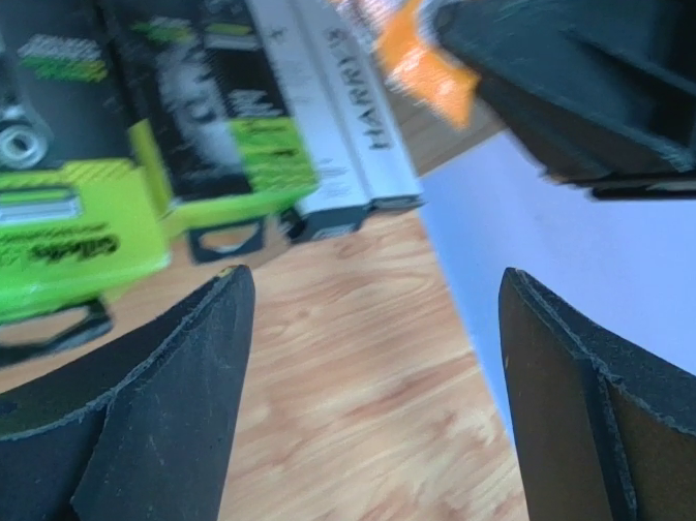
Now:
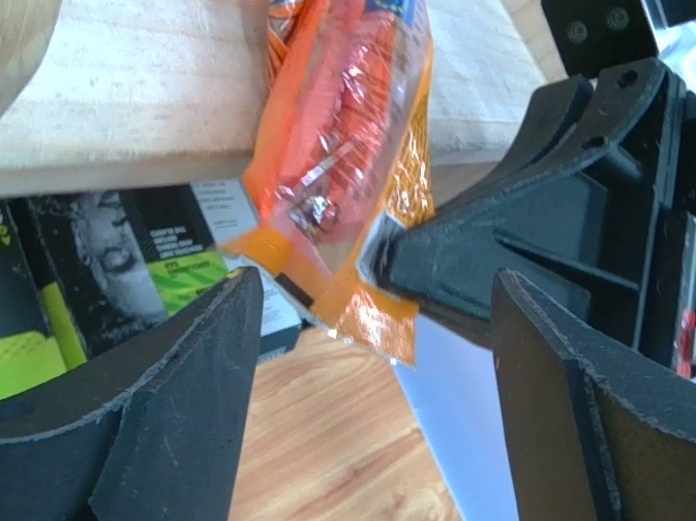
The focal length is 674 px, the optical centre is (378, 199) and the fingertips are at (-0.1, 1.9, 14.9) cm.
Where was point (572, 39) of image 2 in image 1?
out of view
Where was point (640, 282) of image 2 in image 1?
out of view
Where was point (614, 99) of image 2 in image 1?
out of view
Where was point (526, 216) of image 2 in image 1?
[592, 10]
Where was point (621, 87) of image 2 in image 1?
out of view
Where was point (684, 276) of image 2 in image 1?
out of view
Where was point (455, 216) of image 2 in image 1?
out of view
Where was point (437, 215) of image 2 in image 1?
out of view
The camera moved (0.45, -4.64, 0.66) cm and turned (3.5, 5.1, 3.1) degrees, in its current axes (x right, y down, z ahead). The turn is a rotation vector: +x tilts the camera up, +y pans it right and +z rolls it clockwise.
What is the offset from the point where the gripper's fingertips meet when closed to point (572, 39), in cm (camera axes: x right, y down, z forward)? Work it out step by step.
Same point in image 1: out of view, so can't triangulate
Estimated depth ≈ 26.7 cm
Right of the camera = (x − centre x) × depth / focal length = (572 − 378) × 26.7 / 674 = 7.7 cm
Down from the camera = (y − centre y) × depth / focal length = (39 − 199) × 26.7 / 674 = -6.3 cm
From the fingertips = (right, down, depth) − fingertips = (7.7, -6.3, 26.7) − (-0.1, 1.9, 14.9) = (7.8, -8.2, 11.8) cm
Between the fingers? no
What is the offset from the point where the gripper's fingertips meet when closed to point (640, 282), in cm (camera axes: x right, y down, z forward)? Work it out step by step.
Same point in image 1: out of view, so can't triangulate
Estimated depth ≈ 19.2 cm
Right of the camera = (x − centre x) × depth / focal length = (640 − 378) × 19.2 / 674 = 7.5 cm
Down from the camera = (y − centre y) × depth / focal length = (282 − 199) × 19.2 / 674 = 2.4 cm
From the fingertips = (right, down, depth) − fingertips = (7.5, 2.4, 19.2) − (-0.1, 1.9, 14.9) = (7.6, 0.5, 4.3) cm
Between the fingers? no
